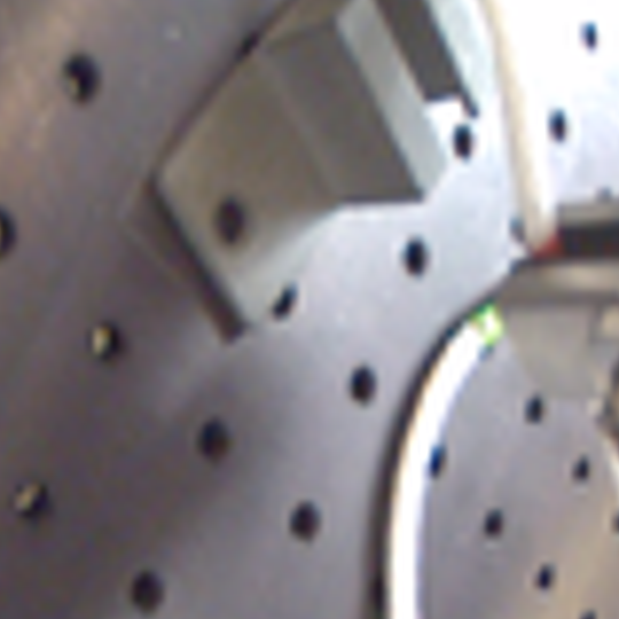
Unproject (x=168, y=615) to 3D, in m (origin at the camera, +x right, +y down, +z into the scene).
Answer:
(-0.026, 0.042, 0.147)

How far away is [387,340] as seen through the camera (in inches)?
6.81

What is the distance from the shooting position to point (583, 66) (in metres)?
0.21

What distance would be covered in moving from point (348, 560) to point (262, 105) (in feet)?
0.24

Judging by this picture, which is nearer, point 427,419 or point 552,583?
point 427,419

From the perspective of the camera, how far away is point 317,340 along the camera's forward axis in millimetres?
163

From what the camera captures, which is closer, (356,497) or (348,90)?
(348,90)

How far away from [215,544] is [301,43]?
0.232ft

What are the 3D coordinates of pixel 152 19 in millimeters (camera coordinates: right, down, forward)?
(-28, -39, 141)

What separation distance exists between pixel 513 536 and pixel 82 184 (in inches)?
4.85

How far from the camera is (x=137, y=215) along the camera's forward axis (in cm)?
14.2

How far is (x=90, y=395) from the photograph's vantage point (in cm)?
13.8

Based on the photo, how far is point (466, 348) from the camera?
17.6 centimetres

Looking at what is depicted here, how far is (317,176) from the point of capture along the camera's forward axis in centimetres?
15.7

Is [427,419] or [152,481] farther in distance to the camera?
[427,419]

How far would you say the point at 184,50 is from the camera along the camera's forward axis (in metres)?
0.14

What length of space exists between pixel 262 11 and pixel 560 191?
0.09 metres

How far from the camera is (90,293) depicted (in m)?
0.14

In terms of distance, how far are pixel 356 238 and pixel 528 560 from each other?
0.269ft

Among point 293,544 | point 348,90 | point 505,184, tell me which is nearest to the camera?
point 348,90

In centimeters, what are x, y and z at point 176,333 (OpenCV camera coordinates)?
(-2.4, 0.3, 14.7)

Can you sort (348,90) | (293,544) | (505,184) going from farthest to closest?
(505,184) → (293,544) → (348,90)
